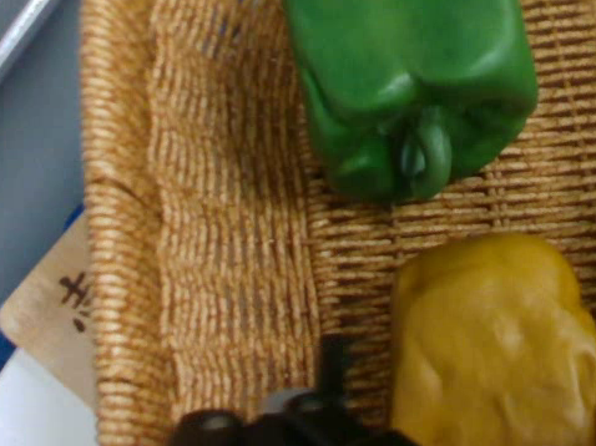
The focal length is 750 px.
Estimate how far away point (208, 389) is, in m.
0.201
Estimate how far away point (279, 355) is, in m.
0.225
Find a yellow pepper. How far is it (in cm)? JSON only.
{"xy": [500, 351], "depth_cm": 18.2}
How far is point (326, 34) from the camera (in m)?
0.193
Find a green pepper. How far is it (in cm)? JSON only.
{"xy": [408, 54], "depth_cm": 18.9}
